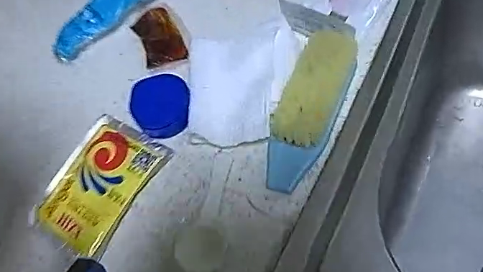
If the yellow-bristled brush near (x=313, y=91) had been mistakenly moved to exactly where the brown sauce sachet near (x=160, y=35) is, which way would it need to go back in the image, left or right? right
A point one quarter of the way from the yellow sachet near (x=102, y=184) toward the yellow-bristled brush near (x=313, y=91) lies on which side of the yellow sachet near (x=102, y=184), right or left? right
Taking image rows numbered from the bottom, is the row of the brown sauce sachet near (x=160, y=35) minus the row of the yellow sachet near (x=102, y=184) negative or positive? positive
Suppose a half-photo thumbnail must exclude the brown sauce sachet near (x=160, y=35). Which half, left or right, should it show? right
